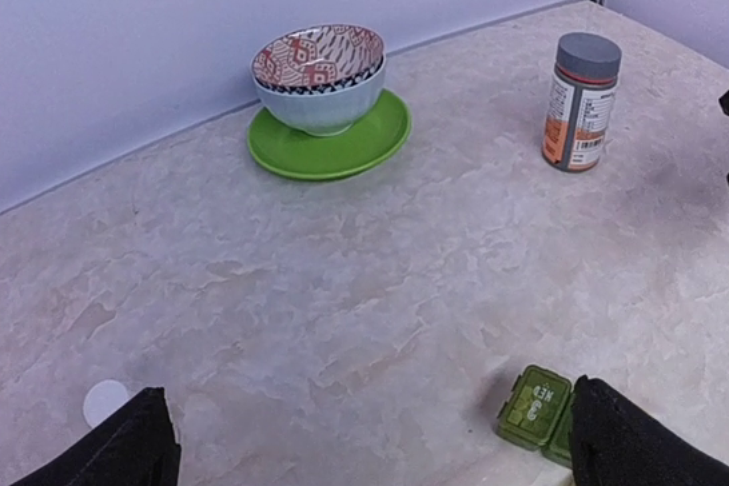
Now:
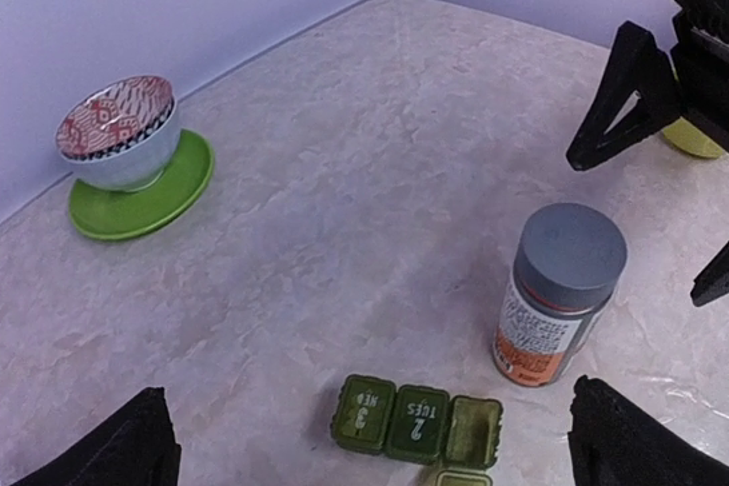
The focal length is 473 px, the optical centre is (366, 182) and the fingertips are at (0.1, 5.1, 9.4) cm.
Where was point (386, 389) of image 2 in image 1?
[562, 386]
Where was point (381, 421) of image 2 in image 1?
[551, 417]
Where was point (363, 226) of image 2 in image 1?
[553, 223]
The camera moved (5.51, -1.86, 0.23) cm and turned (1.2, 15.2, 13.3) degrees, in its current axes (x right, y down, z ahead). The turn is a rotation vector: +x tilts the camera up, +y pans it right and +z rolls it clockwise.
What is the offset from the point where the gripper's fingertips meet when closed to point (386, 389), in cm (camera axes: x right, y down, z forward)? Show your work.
Match in image 1: (562, 386)
Lens distortion: too large to triangulate
Depth: about 23.8 cm
Right of the camera: about 1.1 cm
Down from the camera: about 11.1 cm
From the fingertips = (right, down, depth) - fingertips = (1.1, 11.1, 23.8) - (0.1, 5.1, 9.4) = (1.0, 6.0, 14.4) cm
Between the fingers? no
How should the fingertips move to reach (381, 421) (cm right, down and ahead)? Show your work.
Match in image 1: (551, 417)
Lens distortion: too large to triangulate
Depth: about 22.4 cm
Right of the camera: about 0.8 cm
Down from the camera: about 12.4 cm
From the fingertips = (right, down, depth) - fingertips = (0.8, 12.4, 22.4) - (0.1, 5.1, 9.4) = (0.7, 7.3, 13.0) cm
Between the fingers? no
